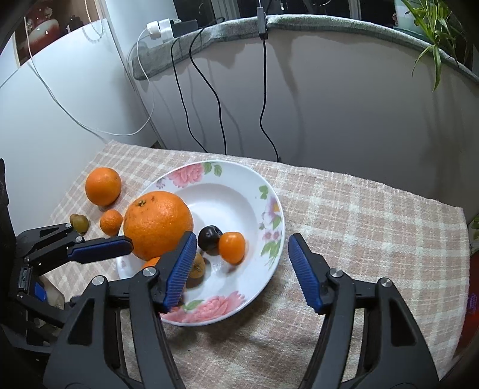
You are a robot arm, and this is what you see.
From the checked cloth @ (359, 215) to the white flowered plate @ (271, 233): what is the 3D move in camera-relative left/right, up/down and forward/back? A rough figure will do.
Left 0.10 m, then down 0.01 m, then back 0.02 m.
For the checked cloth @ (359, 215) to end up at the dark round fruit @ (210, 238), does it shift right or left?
Left.
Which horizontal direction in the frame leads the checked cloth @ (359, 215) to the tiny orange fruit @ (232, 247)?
Left.
